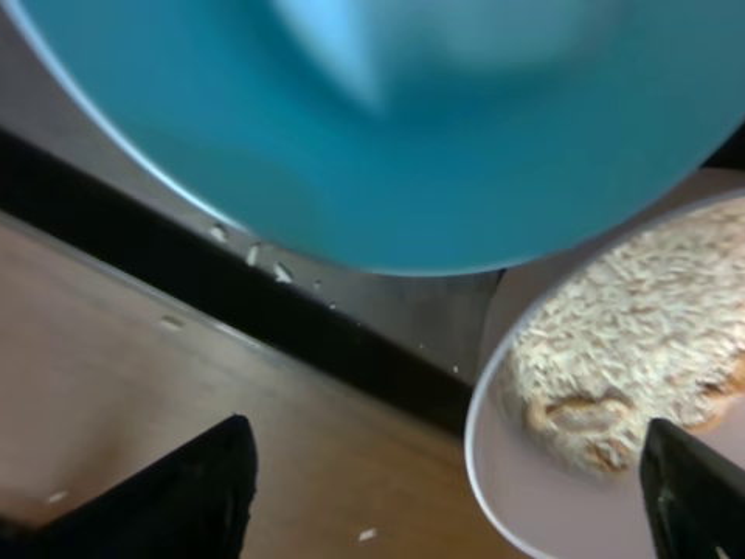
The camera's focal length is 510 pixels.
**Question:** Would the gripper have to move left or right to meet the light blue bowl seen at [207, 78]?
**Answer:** Left

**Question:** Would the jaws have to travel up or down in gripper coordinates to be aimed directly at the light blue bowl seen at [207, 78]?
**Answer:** Up

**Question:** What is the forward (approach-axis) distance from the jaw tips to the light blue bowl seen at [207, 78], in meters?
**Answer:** About 0.035 m

